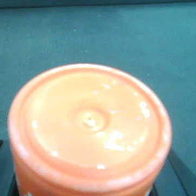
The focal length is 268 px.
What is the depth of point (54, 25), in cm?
82.5
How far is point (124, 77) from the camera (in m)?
0.102
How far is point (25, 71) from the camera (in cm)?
64.2
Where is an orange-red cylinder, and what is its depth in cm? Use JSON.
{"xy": [90, 135], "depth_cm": 8.3}
